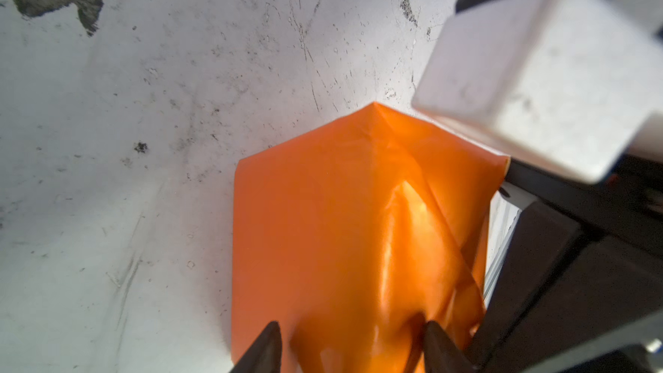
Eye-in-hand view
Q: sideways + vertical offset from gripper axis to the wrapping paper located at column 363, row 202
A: 0.3 cm to the right; 5.1 cm up.
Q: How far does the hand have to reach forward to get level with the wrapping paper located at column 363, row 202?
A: About 0.6 cm.
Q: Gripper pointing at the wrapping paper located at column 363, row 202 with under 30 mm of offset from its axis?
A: No
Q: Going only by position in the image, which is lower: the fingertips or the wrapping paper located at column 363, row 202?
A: The fingertips.
